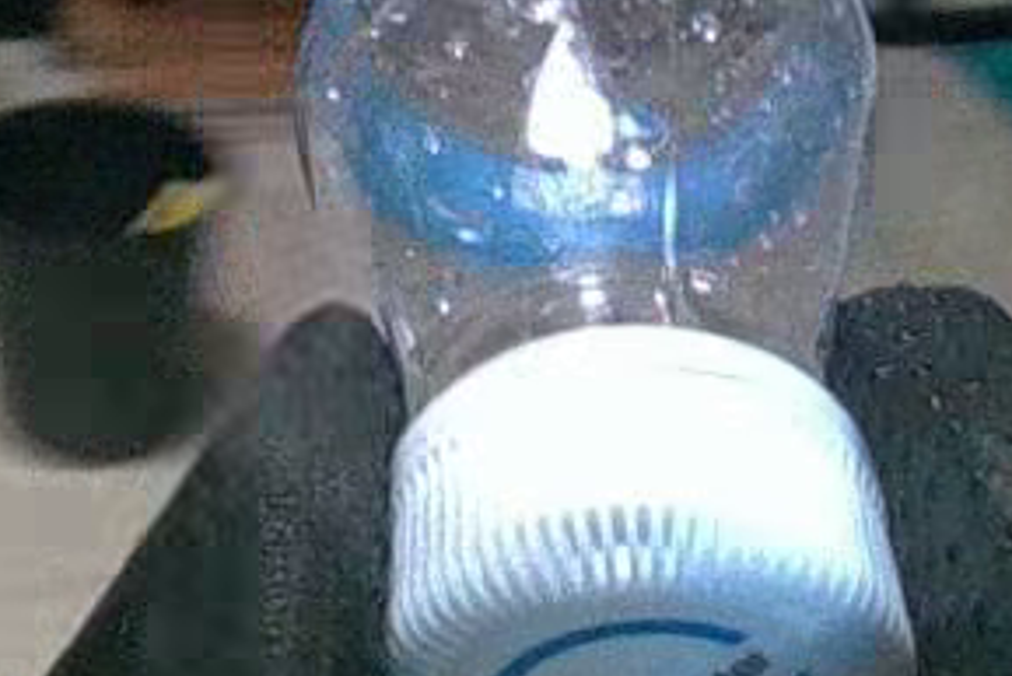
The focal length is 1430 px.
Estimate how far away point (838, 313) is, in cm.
8.6
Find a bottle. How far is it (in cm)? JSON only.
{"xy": [590, 57], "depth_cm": 9.3}
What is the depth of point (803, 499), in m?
0.069
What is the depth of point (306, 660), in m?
0.068
